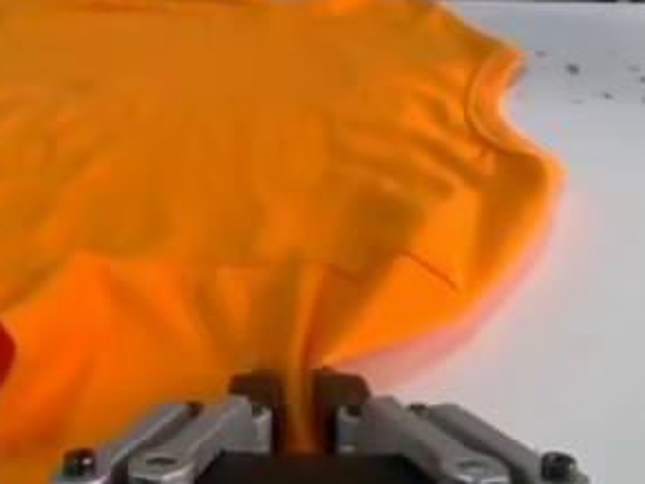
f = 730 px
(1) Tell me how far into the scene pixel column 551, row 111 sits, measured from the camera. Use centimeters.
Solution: Around 40.9 centimeters.
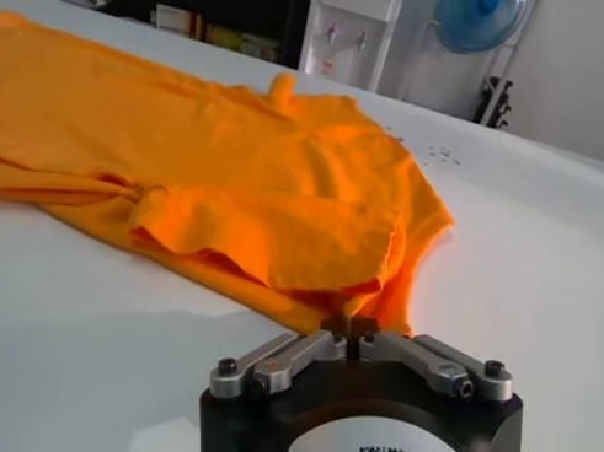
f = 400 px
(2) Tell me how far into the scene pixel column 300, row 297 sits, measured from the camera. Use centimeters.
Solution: Around 24.6 centimeters.
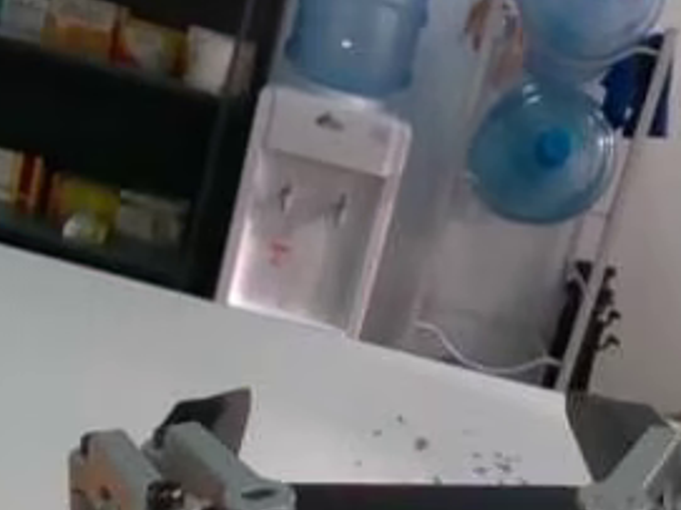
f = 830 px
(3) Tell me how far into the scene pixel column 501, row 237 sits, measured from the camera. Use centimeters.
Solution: Around 199.4 centimeters.
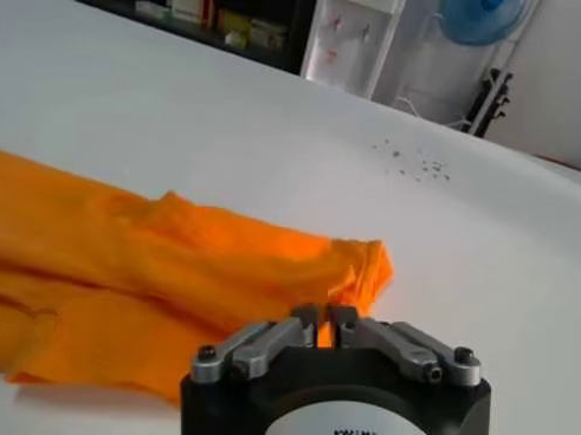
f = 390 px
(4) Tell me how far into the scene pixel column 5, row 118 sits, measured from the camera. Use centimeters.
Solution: Around 37.1 centimeters.
